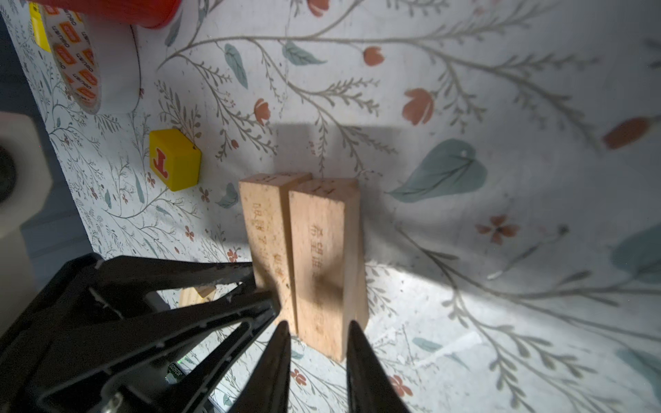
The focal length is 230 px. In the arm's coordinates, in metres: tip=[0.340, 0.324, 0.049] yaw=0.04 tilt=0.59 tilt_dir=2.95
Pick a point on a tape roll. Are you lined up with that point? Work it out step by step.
Tape roll: pixel (93, 43)
Going straight down, the gripper lands at: (326, 319)
Gap right in the picture ≈ -0.173 m
Gap up in the picture ≈ 0.120 m
Picture right, in the arm's axes = (cos(yaw), sin(yaw)) = (cos(0.04), sin(0.04)) = (0.999, 0.040)
Picture up, in the arm's axes = (-sin(yaw), cos(yaw)) = (-0.040, 0.999)
Move = gap right × picture right + gap up × picture up = -0.173 × (0.999, 0.040) + 0.120 × (-0.040, 0.999) = (-0.178, 0.113) m
Goal = tip + move = (0.340, 0.324) + (-0.178, 0.113) = (0.162, 0.437) m
Length of the move = √((-0.178)² + 0.113²) = 0.211 m
Lined up (within 0.02 m)? 0.211 ≥ 0.02, so no
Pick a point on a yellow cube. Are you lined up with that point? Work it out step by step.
Yellow cube: pixel (175, 157)
Going straight down, the gripper lands at: (326, 319)
Gap right in the picture ≈ -0.118 m
Gap up in the picture ≈ 0.055 m
Picture right, in the arm's axes = (cos(yaw), sin(yaw)) = (cos(0.04), sin(0.04)) = (0.999, 0.040)
Picture up, in the arm's axes = (-sin(yaw), cos(yaw)) = (-0.040, 0.999)
Move = gap right × picture right + gap up × picture up = -0.118 × (0.999, 0.040) + 0.055 × (-0.040, 0.999) = (-0.120, 0.050) m
Goal = tip + move = (0.340, 0.324) + (-0.120, 0.050) = (0.220, 0.374) m
Length of the move = √((-0.120)² + 0.050²) = 0.130 m
Lined up (within 0.02 m)? 0.130 ≥ 0.02, so no
